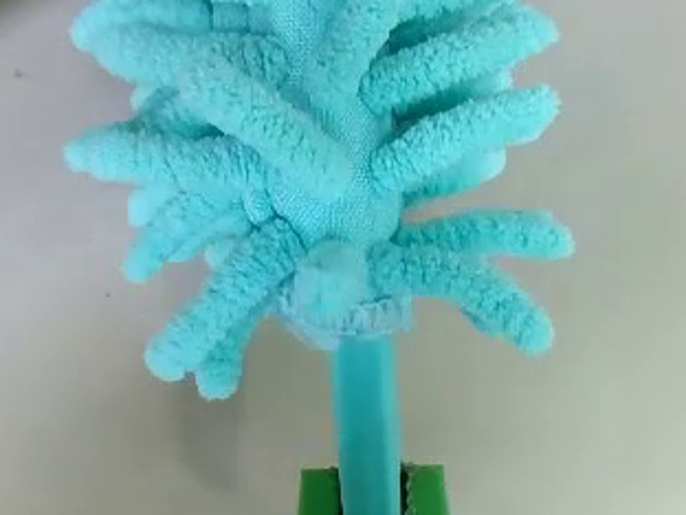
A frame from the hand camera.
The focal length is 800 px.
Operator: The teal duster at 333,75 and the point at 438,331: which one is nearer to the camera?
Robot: The teal duster at 333,75
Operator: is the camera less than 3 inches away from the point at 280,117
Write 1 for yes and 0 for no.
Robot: 0
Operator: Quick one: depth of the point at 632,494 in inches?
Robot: 9.2 inches
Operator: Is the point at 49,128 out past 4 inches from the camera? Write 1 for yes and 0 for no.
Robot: 1
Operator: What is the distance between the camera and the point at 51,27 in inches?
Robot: 7.6 inches
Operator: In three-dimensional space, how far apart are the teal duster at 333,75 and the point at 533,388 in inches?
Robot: 5.6 inches
